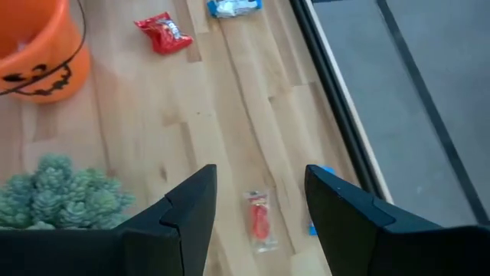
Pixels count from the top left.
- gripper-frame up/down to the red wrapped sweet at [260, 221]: 0.174 m down.
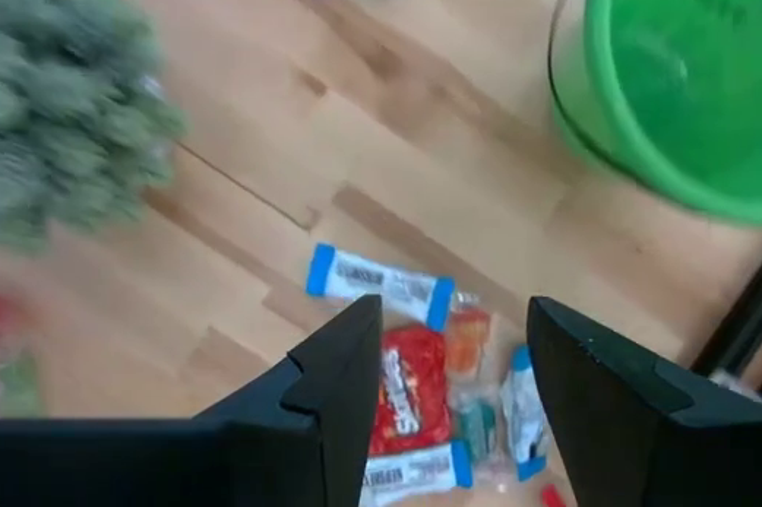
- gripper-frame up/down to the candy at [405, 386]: 0.150 m down.
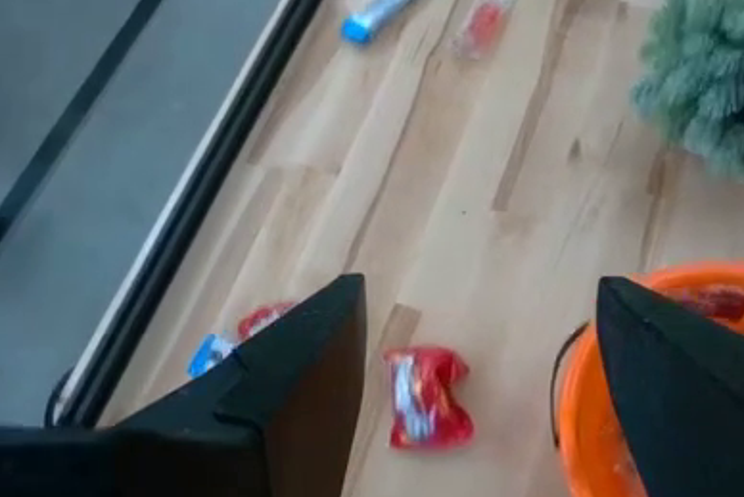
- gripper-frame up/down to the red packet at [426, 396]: 0.213 m down.
